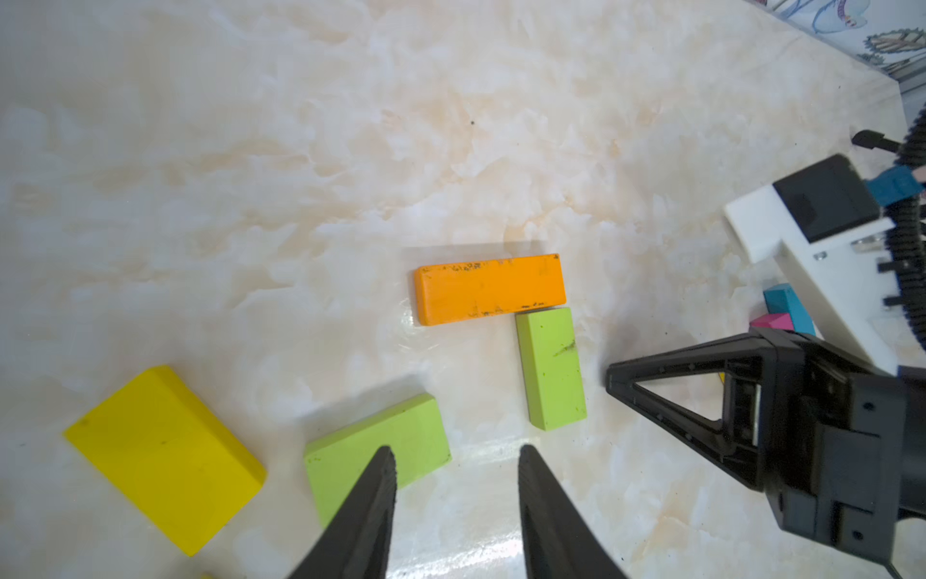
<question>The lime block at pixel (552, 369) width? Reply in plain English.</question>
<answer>That'd be about 33 millimeters.</answer>
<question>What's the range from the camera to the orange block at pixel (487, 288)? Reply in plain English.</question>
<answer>173 millimeters, roughly.</answer>
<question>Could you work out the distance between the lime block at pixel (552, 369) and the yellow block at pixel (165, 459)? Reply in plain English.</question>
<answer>Approximately 171 millimeters.</answer>
